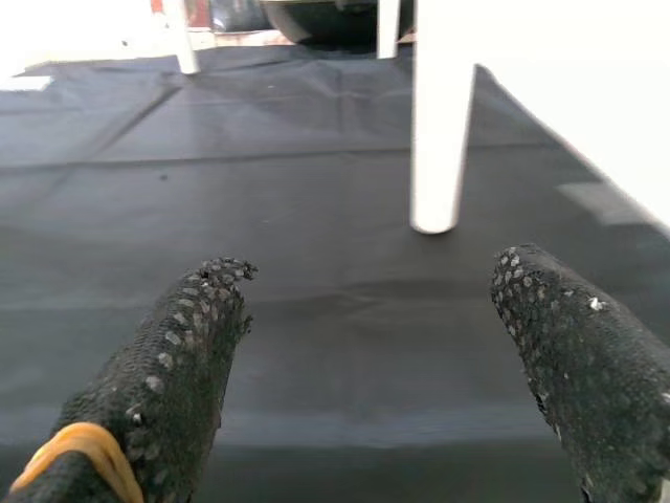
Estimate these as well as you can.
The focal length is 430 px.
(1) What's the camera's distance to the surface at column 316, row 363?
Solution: 22.1 centimetres
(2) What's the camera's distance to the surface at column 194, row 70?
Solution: 71.2 centimetres
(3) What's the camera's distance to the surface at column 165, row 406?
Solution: 6.1 centimetres
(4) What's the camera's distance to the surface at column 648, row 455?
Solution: 5.8 centimetres
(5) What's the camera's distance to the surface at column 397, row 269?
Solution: 28.0 centimetres
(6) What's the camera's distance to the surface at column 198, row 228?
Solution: 33.2 centimetres
